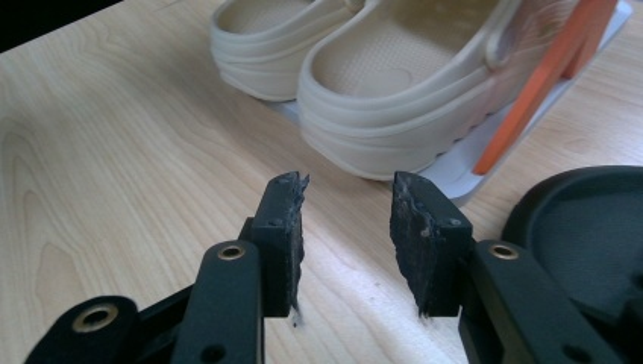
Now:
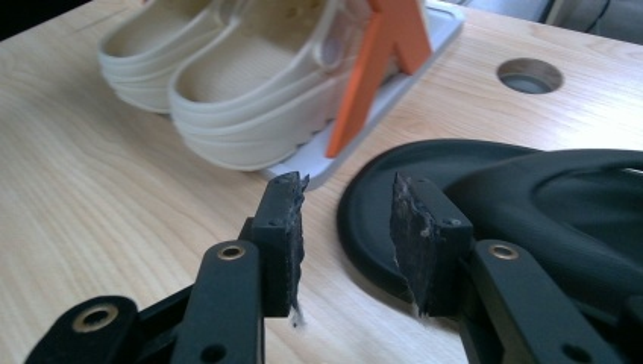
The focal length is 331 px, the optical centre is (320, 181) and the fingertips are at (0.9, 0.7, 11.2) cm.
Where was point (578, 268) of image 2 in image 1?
out of view
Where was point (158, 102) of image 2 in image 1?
[269, 88]
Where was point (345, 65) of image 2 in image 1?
[510, 62]
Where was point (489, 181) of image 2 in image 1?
out of view
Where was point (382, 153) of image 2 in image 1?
[552, 177]
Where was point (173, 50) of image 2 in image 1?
[293, 32]
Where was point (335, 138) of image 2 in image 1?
[492, 152]
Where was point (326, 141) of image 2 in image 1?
[476, 153]
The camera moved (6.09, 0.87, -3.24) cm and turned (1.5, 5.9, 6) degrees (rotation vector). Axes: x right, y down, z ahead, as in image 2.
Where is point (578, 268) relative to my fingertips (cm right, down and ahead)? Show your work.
Same point in image 1: out of view, so can't triangulate
Depth: about 12.0 cm
Right of the camera = (x - centre x) * depth / focal length = (578 - 320) * 12.0 / 331 = 9.4 cm
Down from the camera = (y - centre y) * depth / focal length = (268 - 181) * 12.0 / 331 = 3.2 cm
From the fingertips = (right, down, depth) - fingertips = (9.4, 3.2, 12.0) - (0.9, 0.7, 11.2) = (8.5, 2.5, 0.8) cm
Between the fingers? no
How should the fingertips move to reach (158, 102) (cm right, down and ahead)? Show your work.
Same point in image 1: (269, 88)
Lens distortion: small
With the camera's turn undone = (269, 88) rotated by (-1.5, -5.9, -6) degrees = (225, 103)
Disparity in x = 225 - 158 = 67 px
Pixels from centre = 225 - 320 = -95 px
Depth = (focal length * move right - pixels from centre * move ahead) / disparity = (331 * 6.09 - (-95) * (-3.24)) / 67 = (2015.79 - 307.8) / 67 = 1707.99 / 67 = 25.5 cm
Right of the camera: about -12.6 cm
Down from the camera: about -6.2 cm
From the fingertips = (right, down, depth) - fingertips = (-12.6, -6.2, 25.5) - (0.9, 0.7, 11.2) = (-13.5, -6.9, 14.3) cm
Between the fingers? no
